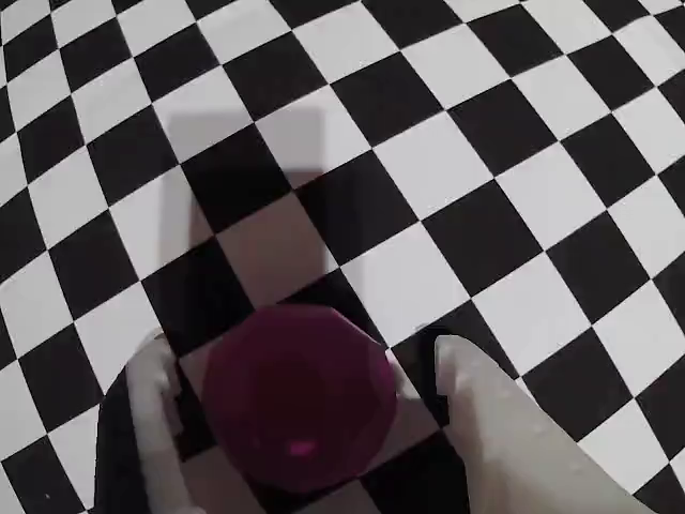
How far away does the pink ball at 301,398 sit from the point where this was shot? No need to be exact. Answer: 9 centimetres
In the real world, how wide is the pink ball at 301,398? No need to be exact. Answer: 3 centimetres
